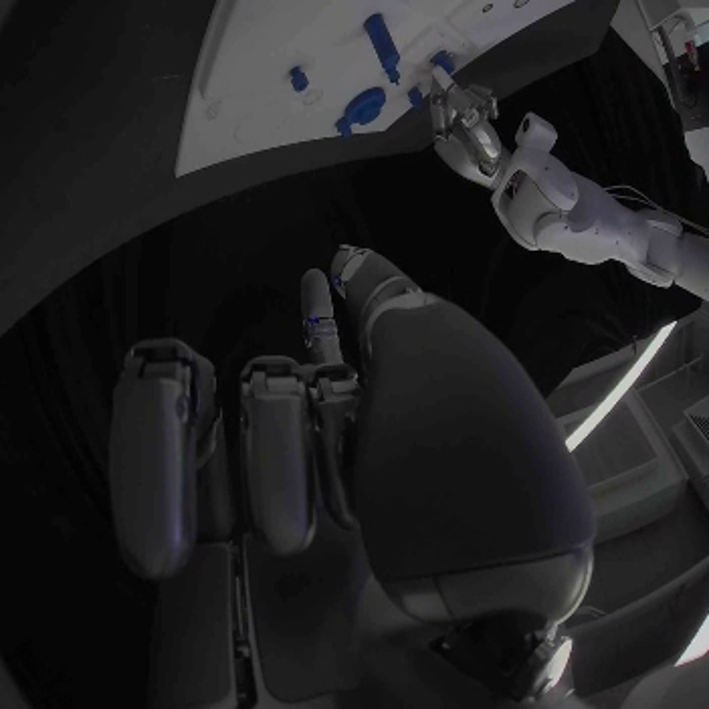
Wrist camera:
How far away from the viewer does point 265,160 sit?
332 millimeters
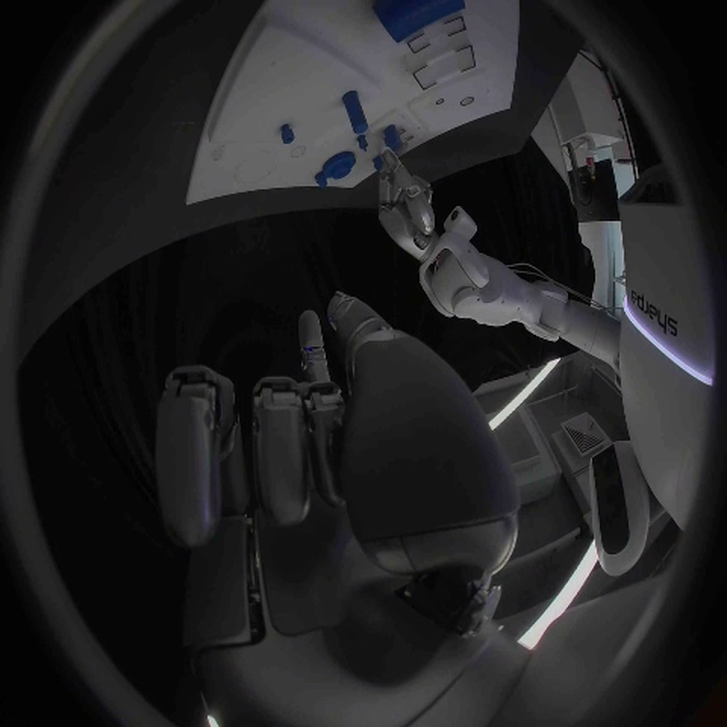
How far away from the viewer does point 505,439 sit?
1975 millimeters
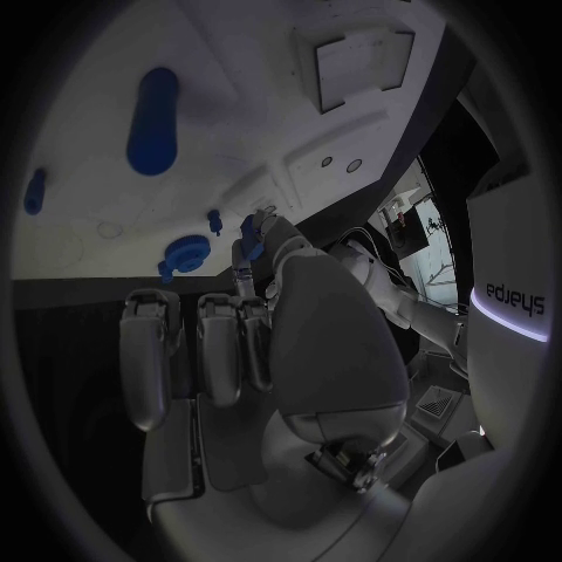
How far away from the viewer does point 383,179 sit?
244 millimeters
